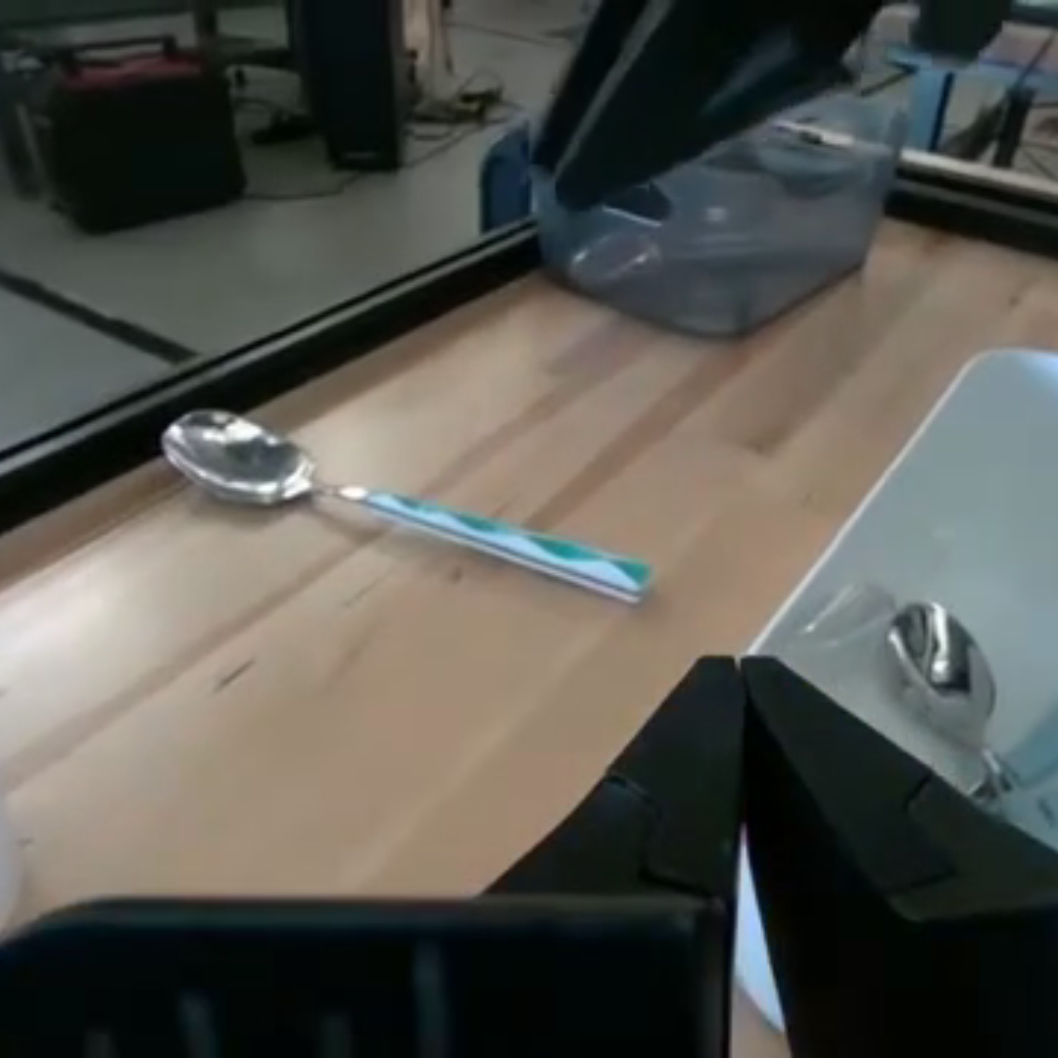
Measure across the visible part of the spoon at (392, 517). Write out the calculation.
Actual size ≈ 16.9 cm
Opposite edges: (166, 435), (625, 601)
Size in the image = √((625 − 166)² + (601 − 435)²) = 488 px
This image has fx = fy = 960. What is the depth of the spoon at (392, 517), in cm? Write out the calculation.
Depth = focal length × actual size / size in the image = 960 × 16.9 / 488 = 33.2 cm
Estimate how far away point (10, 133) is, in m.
2.788
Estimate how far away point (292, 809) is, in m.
0.232
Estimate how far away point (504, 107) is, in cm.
404.6
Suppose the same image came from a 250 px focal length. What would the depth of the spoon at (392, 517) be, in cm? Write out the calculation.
Depth = focal length × actual size / size in the image = 250 × 16.9 / 488 = 8.7 cm
